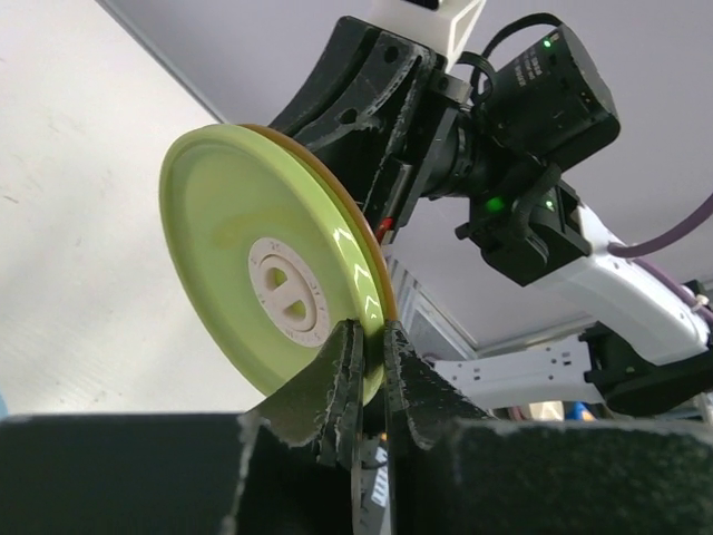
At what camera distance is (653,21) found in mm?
546

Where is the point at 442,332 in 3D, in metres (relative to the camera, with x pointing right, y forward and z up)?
(0.169, 0.935, -0.127)

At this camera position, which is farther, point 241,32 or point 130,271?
point 241,32

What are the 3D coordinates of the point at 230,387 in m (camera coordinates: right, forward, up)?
(-0.149, 0.576, -0.142)

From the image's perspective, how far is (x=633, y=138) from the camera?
64.7 centimetres

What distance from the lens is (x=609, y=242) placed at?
35.6 centimetres

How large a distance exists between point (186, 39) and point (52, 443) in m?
0.747

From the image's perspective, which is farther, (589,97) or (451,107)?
(589,97)

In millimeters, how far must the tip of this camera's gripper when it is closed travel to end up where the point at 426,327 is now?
771

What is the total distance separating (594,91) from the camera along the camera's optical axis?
0.260 metres

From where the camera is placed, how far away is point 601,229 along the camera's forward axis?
1.168ft

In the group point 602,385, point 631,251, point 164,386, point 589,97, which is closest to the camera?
point 589,97

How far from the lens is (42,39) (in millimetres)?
569

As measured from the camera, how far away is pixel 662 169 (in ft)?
2.190

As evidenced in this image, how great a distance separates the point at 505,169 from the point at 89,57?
21.64 inches

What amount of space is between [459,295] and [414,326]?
0.124 meters

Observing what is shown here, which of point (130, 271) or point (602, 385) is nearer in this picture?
point (602, 385)

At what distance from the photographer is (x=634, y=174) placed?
0.680 m

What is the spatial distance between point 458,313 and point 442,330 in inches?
2.38

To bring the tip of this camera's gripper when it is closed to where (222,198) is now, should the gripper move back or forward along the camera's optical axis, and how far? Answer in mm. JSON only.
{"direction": "forward", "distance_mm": 30}

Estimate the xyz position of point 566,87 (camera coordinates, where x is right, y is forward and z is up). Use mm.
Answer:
(115, 259, 98)

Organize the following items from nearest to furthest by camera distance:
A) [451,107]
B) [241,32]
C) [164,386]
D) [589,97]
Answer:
[451,107], [589,97], [164,386], [241,32]

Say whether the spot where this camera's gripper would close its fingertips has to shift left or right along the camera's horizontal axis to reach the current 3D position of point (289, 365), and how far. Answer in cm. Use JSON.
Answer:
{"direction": "left", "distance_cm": 3.2}

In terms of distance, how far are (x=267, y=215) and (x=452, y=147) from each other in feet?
0.477

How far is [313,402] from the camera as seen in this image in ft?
0.270

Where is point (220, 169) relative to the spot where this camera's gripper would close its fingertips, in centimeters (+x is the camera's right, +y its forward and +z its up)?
(-5.3, 2.4, 5.4)
